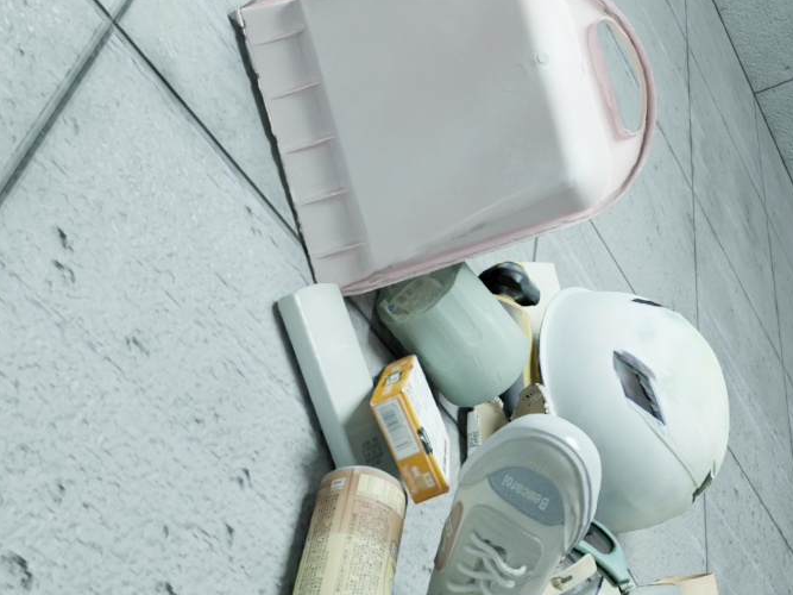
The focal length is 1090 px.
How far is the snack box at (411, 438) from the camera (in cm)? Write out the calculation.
Endpoints: (387, 365), (441, 494)
Physical size ≈ 9.8 cm
Size in pixels = √((441 − 387)² + (494 − 365)²) = 140 px
Distance = focal length × physical size / size in pixels = 1090 × 9.8 / 140 = 76.3 cm
